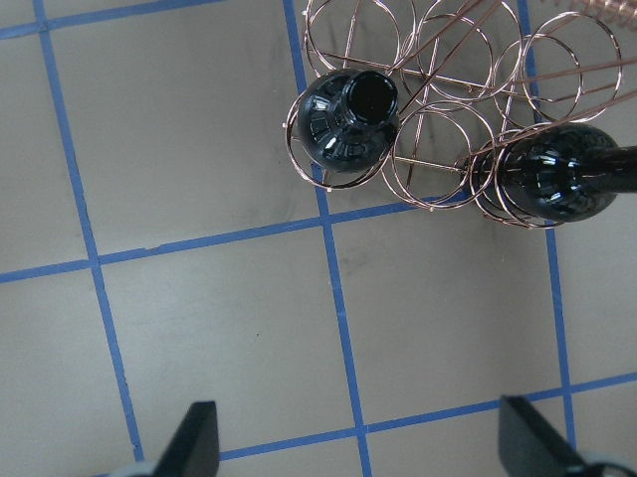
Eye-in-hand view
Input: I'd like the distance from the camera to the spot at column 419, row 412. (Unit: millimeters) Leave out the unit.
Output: 516
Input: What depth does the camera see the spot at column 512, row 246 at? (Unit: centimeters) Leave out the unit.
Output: 49.9
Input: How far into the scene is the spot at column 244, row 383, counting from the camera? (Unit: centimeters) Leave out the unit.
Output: 50.3
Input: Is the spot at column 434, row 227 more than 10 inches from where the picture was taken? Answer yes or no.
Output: yes
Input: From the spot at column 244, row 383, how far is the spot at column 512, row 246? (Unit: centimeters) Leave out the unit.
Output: 32.5
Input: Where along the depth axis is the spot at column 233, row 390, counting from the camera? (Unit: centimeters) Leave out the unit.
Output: 50.3
